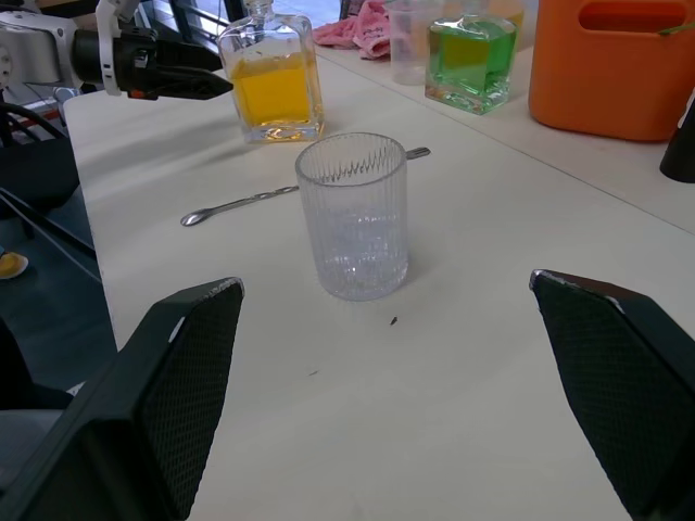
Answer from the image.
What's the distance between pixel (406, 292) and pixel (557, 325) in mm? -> Around 201 millimeters
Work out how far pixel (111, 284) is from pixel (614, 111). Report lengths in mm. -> Around 467 millimeters
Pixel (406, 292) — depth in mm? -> Around 294 millimeters
